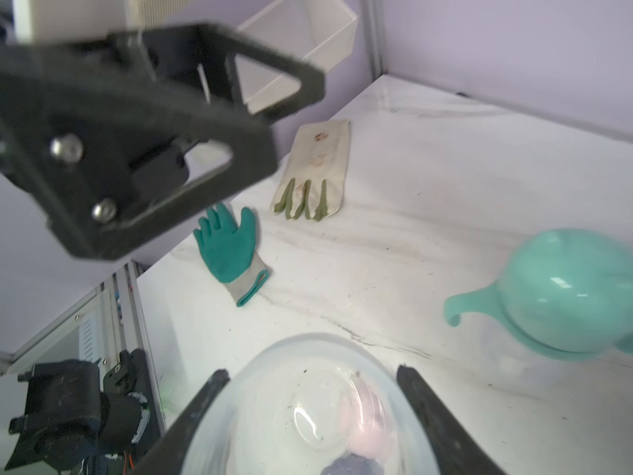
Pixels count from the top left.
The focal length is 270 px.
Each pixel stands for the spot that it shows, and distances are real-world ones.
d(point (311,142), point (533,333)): 0.495 metres
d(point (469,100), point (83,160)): 0.592 metres
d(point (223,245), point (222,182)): 0.425 metres
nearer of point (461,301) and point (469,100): point (461,301)
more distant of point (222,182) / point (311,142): point (311,142)
